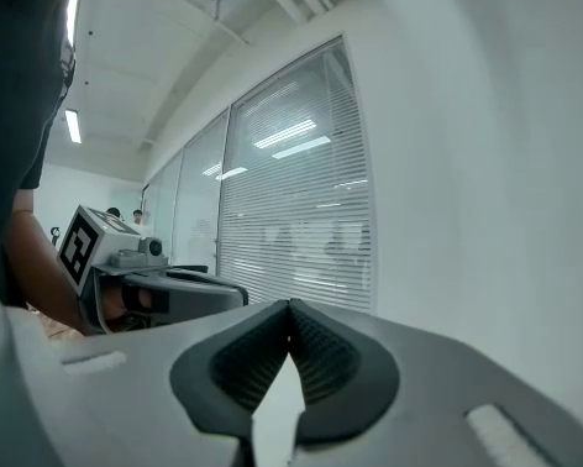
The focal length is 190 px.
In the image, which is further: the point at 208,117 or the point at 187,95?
the point at 187,95

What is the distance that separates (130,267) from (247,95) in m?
1.661

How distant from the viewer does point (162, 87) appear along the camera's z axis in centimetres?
211.5

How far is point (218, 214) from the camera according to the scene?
1.429 meters

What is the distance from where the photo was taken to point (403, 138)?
2.028ft

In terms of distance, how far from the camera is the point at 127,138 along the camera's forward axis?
357.4cm

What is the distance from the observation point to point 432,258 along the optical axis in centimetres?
56.7

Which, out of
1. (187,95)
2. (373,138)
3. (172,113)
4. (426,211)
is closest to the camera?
(426,211)

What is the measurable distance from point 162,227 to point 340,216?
2.789m

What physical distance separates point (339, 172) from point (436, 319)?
2.324ft

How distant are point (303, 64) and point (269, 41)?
695 millimetres

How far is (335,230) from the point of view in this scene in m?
0.820

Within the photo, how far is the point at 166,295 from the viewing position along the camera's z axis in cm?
14.1

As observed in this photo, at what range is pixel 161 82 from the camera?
2013mm

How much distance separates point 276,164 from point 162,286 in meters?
1.032

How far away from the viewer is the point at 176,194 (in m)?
2.176

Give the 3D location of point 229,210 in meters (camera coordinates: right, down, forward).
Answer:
(-0.465, -0.164, 1.341)

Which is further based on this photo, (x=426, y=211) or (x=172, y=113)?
(x=172, y=113)

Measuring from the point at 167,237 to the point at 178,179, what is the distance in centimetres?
81.9

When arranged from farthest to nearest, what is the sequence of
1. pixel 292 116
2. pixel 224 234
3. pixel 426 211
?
pixel 224 234 > pixel 292 116 > pixel 426 211

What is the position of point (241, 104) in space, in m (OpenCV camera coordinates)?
(-0.440, -1.111, 1.355)

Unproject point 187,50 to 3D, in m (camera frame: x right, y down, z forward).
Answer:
(-1.365, -2.302, 1.512)

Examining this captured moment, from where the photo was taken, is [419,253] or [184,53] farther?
[184,53]
